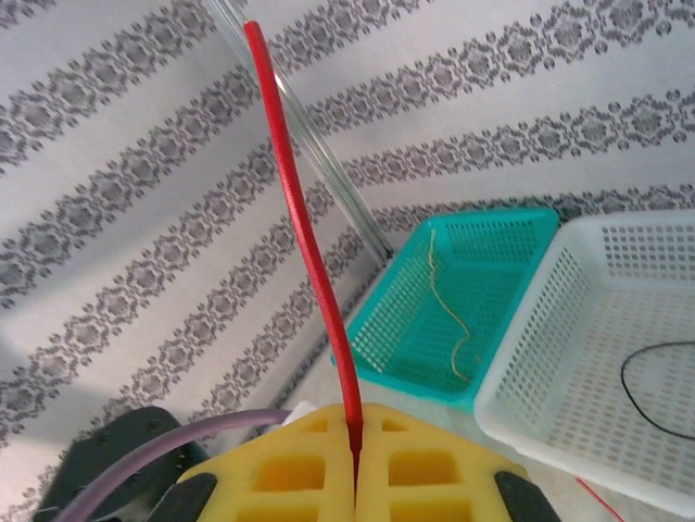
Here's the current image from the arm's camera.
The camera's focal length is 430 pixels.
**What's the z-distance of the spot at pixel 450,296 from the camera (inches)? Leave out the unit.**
30.7

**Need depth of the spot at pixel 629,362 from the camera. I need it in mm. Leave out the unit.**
518

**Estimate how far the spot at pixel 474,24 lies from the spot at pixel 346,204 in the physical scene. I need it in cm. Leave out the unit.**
47.8

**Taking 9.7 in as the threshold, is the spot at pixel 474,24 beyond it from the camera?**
Yes.

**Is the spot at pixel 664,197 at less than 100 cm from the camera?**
Yes.

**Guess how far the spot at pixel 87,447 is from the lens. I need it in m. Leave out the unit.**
0.207

